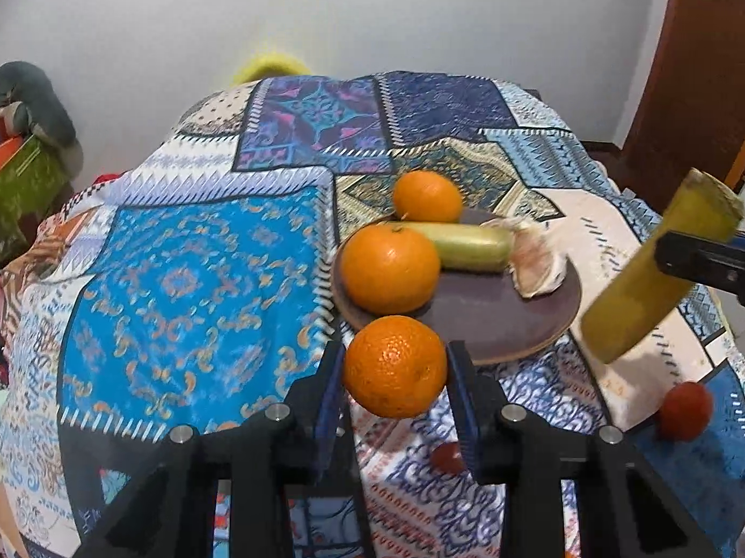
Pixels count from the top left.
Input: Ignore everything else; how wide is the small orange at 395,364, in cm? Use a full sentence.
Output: From the image, the width of the small orange at 395,364 is estimated at 3.4 cm.
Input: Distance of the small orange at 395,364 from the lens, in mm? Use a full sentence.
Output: In camera coordinates, the small orange at 395,364 has a depth of 99 mm.
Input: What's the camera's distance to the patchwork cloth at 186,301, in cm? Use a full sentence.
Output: Along the camera's viewing axis, the patchwork cloth at 186,301 is 20.8 cm out.
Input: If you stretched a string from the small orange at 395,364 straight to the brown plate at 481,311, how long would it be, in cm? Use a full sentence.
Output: The estimated distance from the brown plate at 481,311 to the small orange at 395,364 is 14.9 cm.
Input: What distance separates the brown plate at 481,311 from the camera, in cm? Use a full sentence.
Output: The distance between the lens and the brown plate at 481,311 is 23.4 cm.
